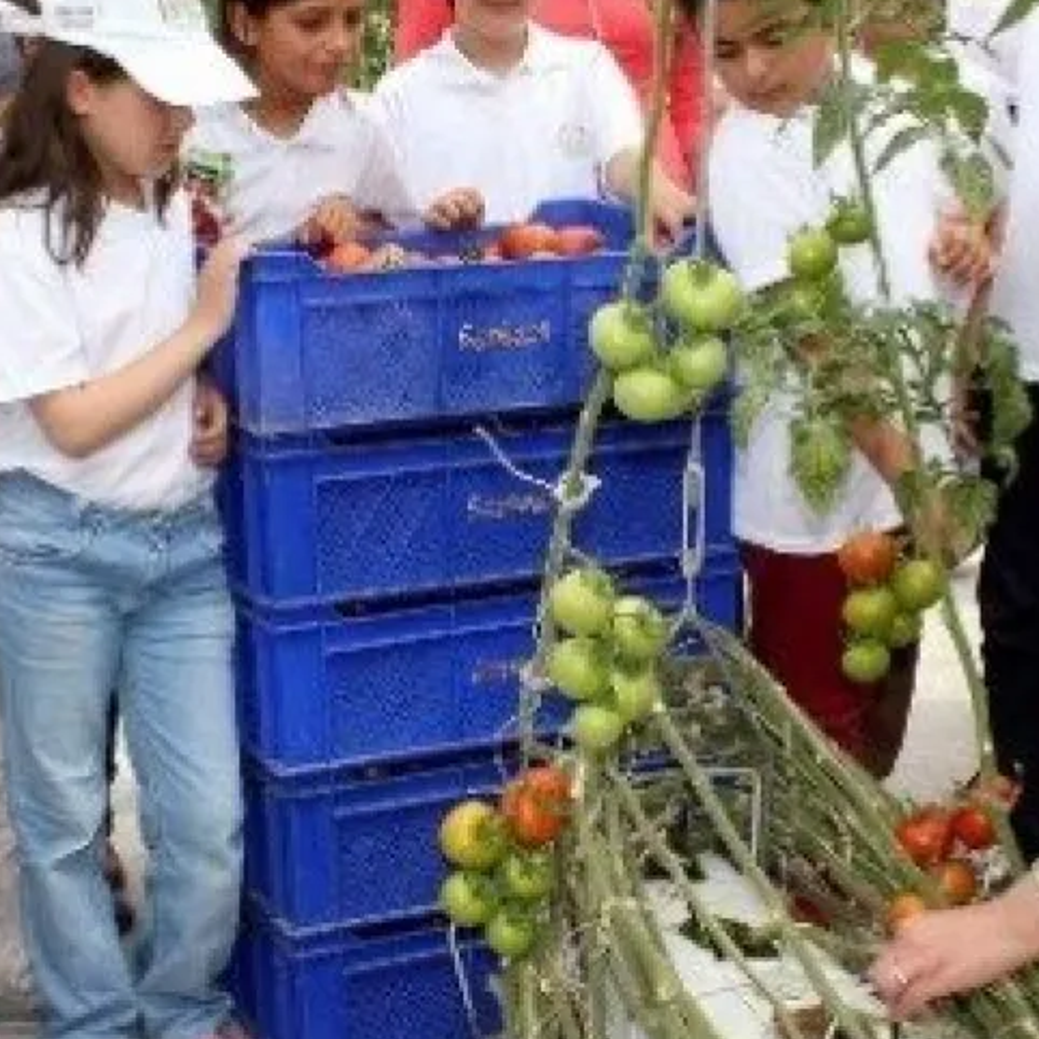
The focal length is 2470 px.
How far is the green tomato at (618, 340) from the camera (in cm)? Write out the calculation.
Edges: (622, 298), (622, 371)
Physical size ≈ 7.6 cm
Size in the image = 371 - 298 = 73 px
Distance from the camera = focal length · physical size / size in the image = 2470 · 7.6 / 73 = 257.2 cm
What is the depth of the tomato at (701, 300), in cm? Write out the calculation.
Edges: (659, 295), (744, 295)
Physical size ≈ 8.6 cm
Size in the image = 744 - 659 = 85 px
Distance from the camera = focal length · physical size / size in the image = 2470 · 8.6 / 85 = 249.9 cm
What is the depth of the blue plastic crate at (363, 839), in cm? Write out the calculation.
Edges: (245, 788), (517, 768)
Physical size ≈ 34.2 cm
Size in the image = √((517 - 245)² + (788 - 768)²) = 273 px
Distance from the camera = focal length · physical size / size in the image = 2470 · 34.2 / 273 = 309.4 cm
